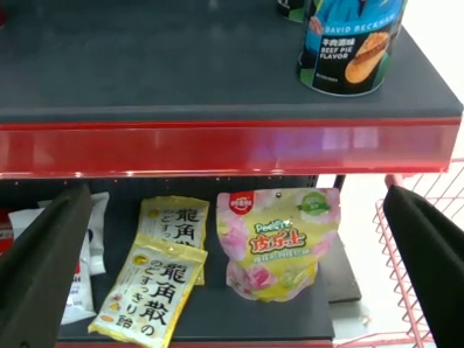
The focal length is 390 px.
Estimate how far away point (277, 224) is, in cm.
55.4
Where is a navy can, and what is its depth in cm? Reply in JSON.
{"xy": [352, 25], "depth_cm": 24.5}
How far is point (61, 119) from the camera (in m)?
0.270
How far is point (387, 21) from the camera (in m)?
0.247
